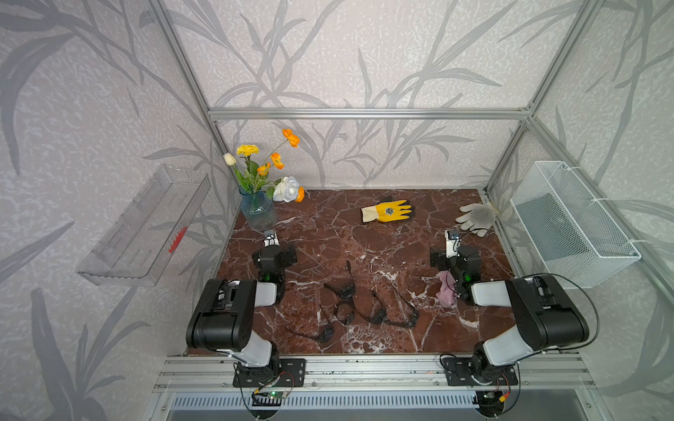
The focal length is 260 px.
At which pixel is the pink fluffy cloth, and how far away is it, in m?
(447, 294), 0.848 m
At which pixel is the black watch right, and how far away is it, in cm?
(412, 323), 80.3 cm
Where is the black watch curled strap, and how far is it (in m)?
(345, 312), 0.868 m
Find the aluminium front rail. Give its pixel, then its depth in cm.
(418, 373), 76.1 cm
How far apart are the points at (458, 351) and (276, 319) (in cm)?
58.6
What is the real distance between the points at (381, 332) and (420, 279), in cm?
23.7
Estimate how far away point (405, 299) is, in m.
0.892
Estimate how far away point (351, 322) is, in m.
0.847
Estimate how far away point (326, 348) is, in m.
0.797
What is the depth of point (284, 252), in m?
0.872
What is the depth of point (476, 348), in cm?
69.6
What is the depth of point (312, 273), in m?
0.958
